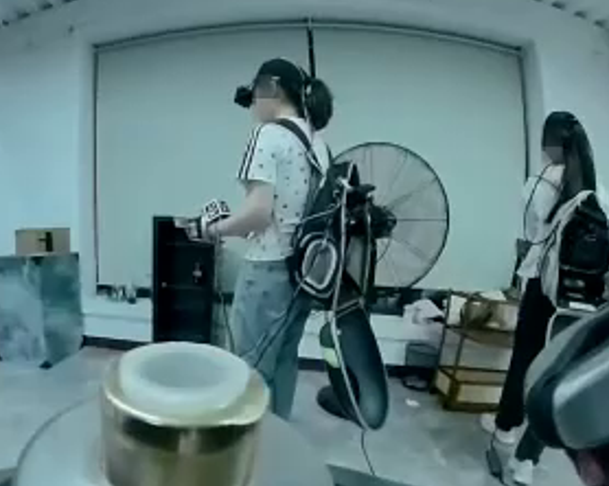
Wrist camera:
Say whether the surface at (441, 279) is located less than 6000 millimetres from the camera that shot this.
yes
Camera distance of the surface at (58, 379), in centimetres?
158.1 centimetres
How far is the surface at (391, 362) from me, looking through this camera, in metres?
2.490 metres
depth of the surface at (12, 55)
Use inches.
83.4 inches
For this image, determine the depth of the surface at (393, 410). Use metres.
1.949 metres
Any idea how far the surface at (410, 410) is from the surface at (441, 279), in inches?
43.4 inches
